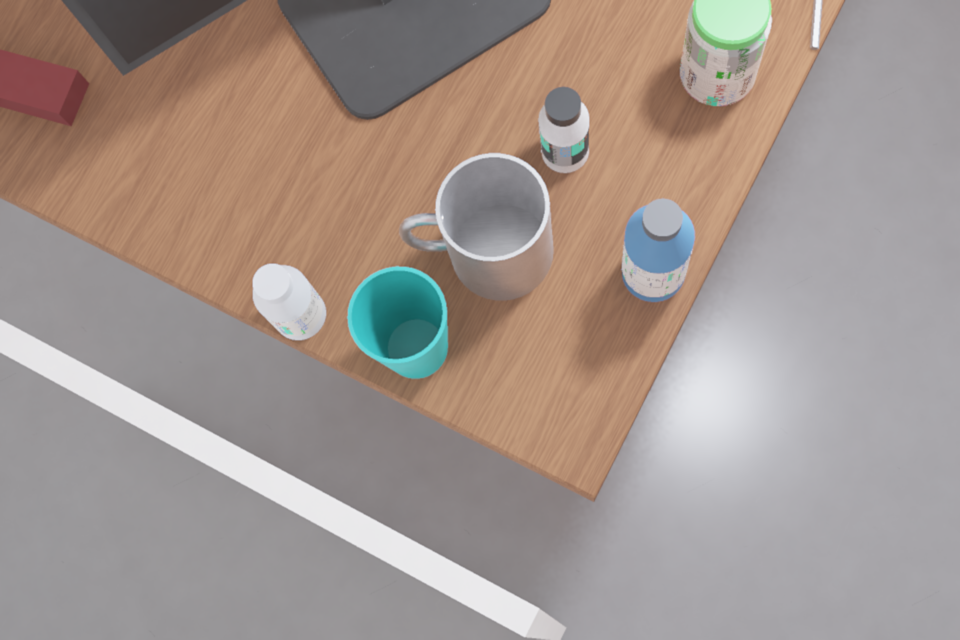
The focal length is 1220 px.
depth from camera for the point at (429, 49) 43.8 inches.
does the mug at (491, 225) sit further than 20 inches away from the lens
Reply YES or NO. YES.
what depth is the jar at (724, 48) at 38.6 inches, roughly.
